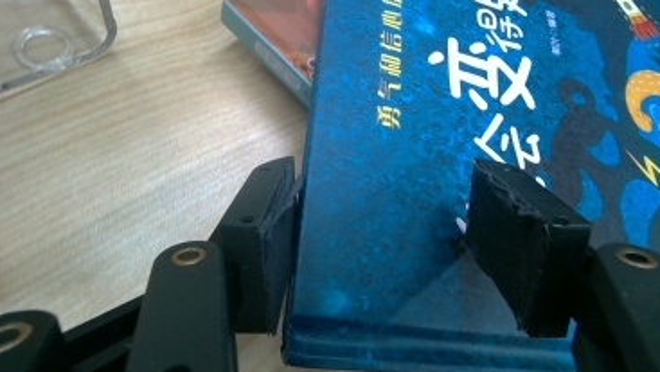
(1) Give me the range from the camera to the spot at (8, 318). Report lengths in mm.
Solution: That's 56 millimetres.
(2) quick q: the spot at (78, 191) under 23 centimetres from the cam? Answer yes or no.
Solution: Yes
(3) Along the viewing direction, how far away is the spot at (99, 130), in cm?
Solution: It's 11.9 centimetres away.
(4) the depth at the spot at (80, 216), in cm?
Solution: I'd estimate 11.0 centimetres.
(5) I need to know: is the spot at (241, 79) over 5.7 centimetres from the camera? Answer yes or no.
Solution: Yes
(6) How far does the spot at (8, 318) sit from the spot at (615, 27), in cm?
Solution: They're about 22.2 centimetres apart.
